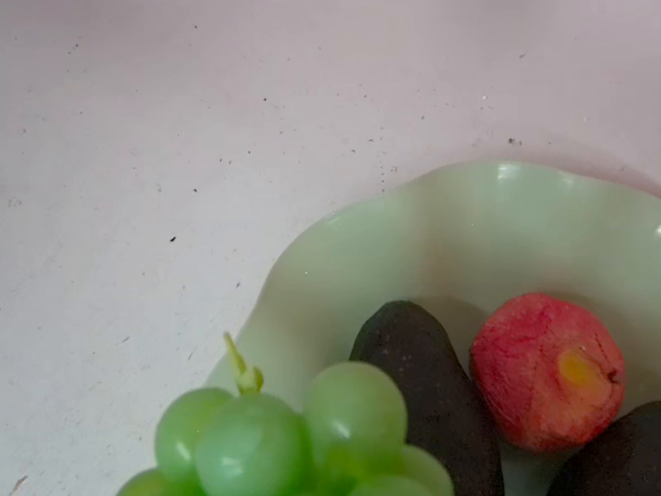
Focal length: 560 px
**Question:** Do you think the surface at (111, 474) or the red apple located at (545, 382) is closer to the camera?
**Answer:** the red apple located at (545, 382)

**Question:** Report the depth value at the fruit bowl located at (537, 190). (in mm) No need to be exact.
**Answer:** 220 mm

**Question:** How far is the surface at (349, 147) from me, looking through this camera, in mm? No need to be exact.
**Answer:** 306 mm

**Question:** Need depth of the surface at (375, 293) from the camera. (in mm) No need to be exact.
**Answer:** 235 mm

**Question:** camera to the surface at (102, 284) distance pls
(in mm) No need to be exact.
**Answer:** 292 mm

